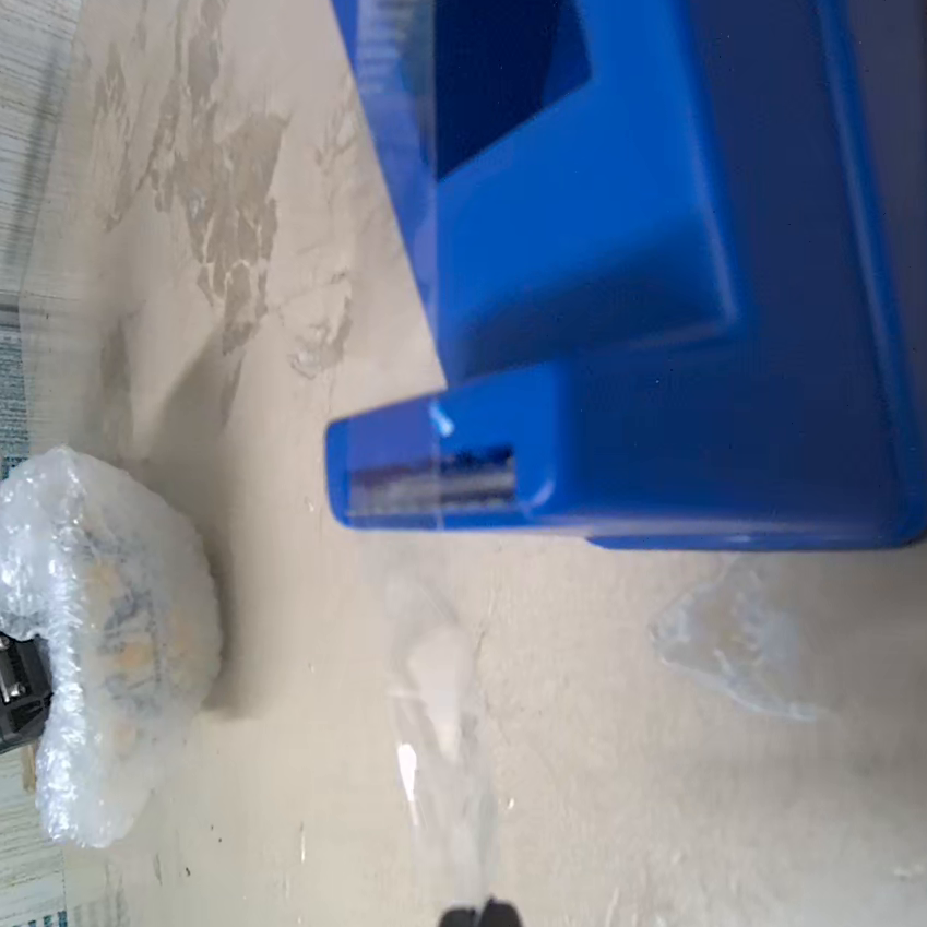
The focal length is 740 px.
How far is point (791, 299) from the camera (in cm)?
7.9
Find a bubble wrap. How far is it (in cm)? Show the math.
Position in the image: (85, 570)
Edges: (26, 461), (162, 778)
Apparent span = sqrt((162 - 26)**2 + (778 - 461)**2) = 345 px
Physical span ~ 12.1 cm
Distance from the camera = focal length * physical span / apparent span = 740 * 12.1 / 345 = 26.0 cm
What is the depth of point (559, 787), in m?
0.162
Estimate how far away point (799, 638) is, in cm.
11.7
